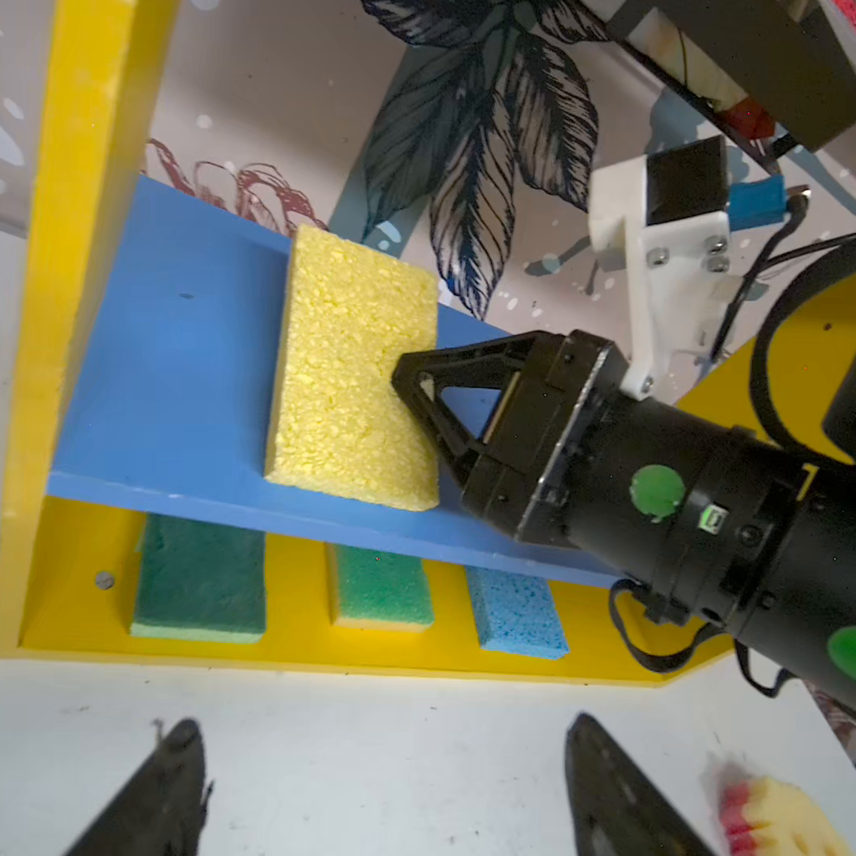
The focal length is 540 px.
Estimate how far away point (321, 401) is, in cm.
22.9
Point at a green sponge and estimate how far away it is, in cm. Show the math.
Position in the image: (203, 561)
Endpoints: (140, 574), (265, 590)
Size in the image = √((265 − 140)² + (590 − 574)²) = 126 px
Physical size ≈ 6.7 cm
Depth = focal length × physical size ÷ size in the image = 540 × 6.7 ÷ 126 = 28.7 cm
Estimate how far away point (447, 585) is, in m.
0.413
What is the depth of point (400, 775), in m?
0.318
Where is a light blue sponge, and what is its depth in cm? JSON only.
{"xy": [510, 601], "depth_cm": 41.4}
